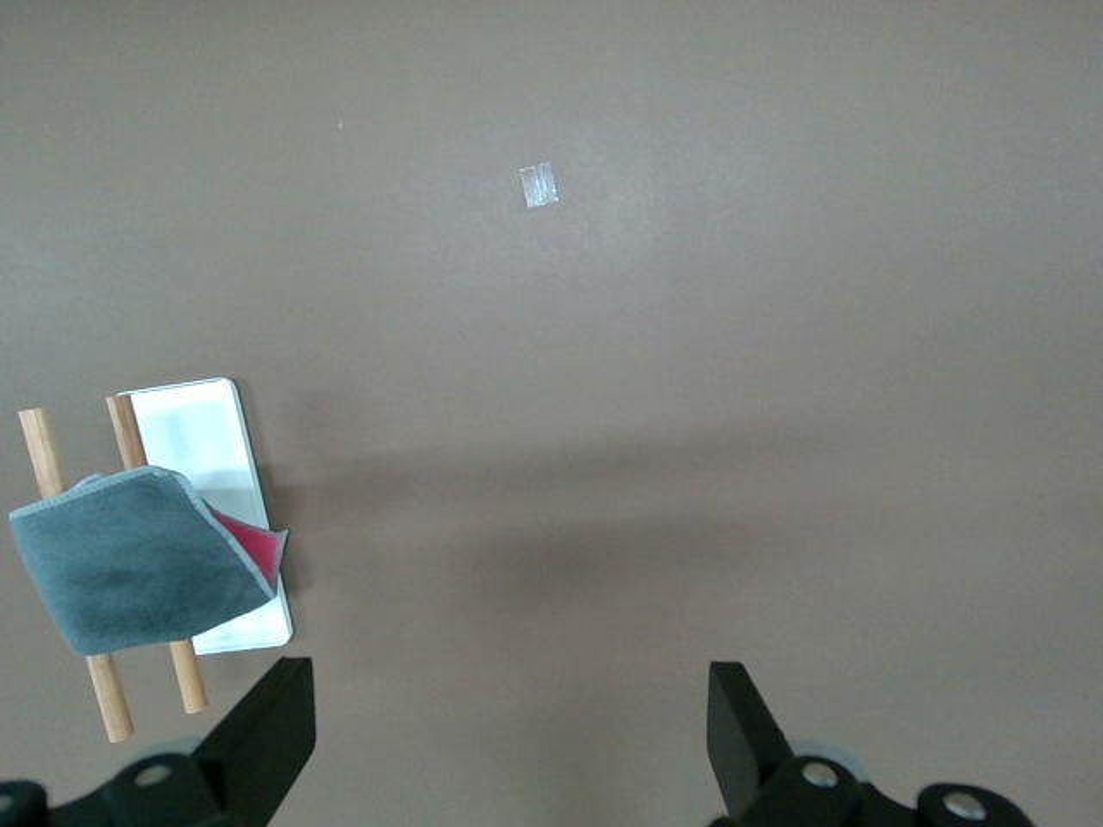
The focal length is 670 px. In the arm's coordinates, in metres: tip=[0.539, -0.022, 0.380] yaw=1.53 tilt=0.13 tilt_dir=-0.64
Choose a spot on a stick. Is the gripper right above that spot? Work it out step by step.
Stick: pixel (37, 422)
Spot straight below the gripper: (579, 403)
Gap right in the picture: about -0.354 m
Gap up in the picture: about 0.012 m (measured in the arm's xy plane; from this camera angle, the point appears below the landing spot)
Picture right, in the arm's axes = (cos(yaw), sin(yaw)) = (cos(1.53), sin(1.53)) = (0.041, 0.999)
Picture up, in the arm's axes = (-sin(yaw), cos(yaw)) = (-0.999, 0.041)
Move = gap right * picture right + gap up * picture up = -0.354 * (0.041, 0.999) + 0.012 * (-0.999, 0.041) = (-0.027, -0.353) m
Goal = tip + move = (0.539, -0.022) + (-0.027, -0.353) = (0.512, -0.375) m
Length of the move = sqrt((-0.027)^2 + (-0.353)^2) = 0.354 m
Lined up (within 0.02 m)? 0.354 >= 0.02, so no
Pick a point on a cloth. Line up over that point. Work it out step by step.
Cloth: pixel (135, 564)
Spot straight below the gripper: (579, 403)
Gap right in the picture: about -0.302 m
Gap up in the picture: about -0.088 m
Picture right, in the arm's axes = (cos(yaw), sin(yaw)) = (cos(1.53), sin(1.53)) = (0.041, 0.999)
Picture up, in the arm's axes = (-sin(yaw), cos(yaw)) = (-0.999, 0.041)
Move = gap right * picture right + gap up * picture up = -0.302 * (0.041, 0.999) + (-0.088) * (-0.999, 0.041) = (0.076, -0.305) m
Goal = tip + move = (0.539, -0.022) + (0.076, -0.305) = (0.615, -0.327) m
Length of the move = sqrt(0.076^2 + (-0.305)^2) = 0.314 m
Lined up already (within 0.02 m)? 0.314 >= 0.02, so no
